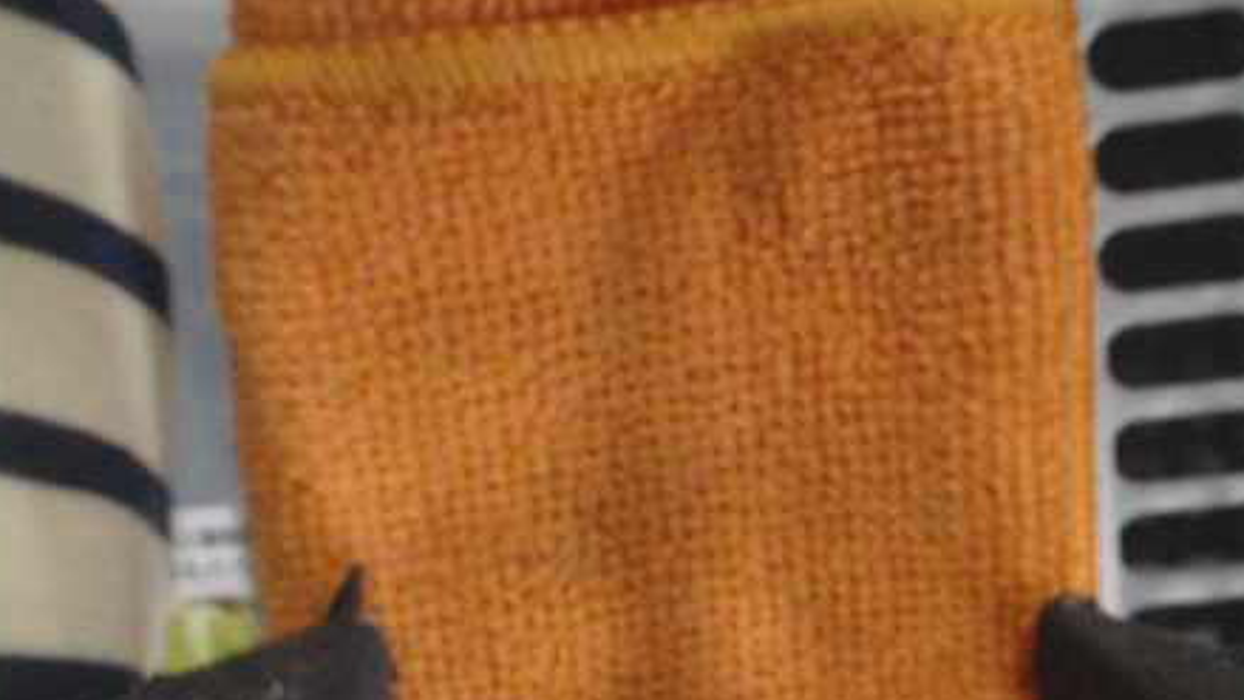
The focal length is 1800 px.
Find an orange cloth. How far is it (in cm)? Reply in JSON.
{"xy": [658, 324], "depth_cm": 14.3}
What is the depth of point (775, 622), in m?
0.151
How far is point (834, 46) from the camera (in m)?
0.139
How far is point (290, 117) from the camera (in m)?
0.144
